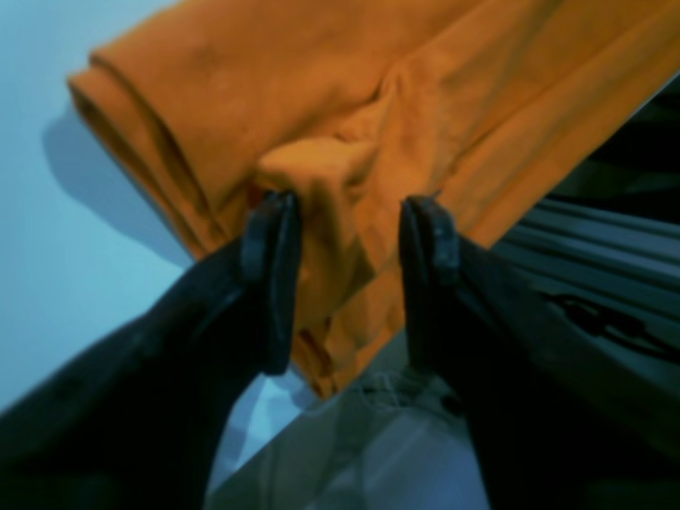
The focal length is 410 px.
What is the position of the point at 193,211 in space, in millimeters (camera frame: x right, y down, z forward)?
(-45, -13, 129)

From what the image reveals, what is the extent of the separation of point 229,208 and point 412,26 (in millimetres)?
97

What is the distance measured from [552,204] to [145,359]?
41.9 centimetres

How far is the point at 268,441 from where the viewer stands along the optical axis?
0.181m

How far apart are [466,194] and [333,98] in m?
0.071

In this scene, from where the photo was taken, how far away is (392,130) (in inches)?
6.10

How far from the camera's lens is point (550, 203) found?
0.401 meters

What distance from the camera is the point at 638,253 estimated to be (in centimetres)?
32.3

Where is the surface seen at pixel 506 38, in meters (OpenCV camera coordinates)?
(0.068, -0.088, 0.163)

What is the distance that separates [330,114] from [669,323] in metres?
0.349

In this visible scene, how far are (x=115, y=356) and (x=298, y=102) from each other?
10.1 centimetres

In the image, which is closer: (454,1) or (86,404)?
(86,404)

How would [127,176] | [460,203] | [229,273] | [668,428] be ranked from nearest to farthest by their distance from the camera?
[668,428] → [229,273] → [127,176] → [460,203]

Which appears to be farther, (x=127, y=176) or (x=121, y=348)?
(x=127, y=176)

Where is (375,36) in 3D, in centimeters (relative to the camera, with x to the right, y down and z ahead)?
(1.3, -7.9, 14.7)

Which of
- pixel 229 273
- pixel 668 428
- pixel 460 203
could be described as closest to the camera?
pixel 668 428

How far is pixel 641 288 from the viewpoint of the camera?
32.9cm

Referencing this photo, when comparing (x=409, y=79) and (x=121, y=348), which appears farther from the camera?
(x=409, y=79)

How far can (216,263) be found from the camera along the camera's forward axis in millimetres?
84

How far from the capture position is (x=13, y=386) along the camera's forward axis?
124 millimetres

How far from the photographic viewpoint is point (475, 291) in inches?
2.91

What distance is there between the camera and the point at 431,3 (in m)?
0.153

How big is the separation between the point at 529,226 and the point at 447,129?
0.278 metres
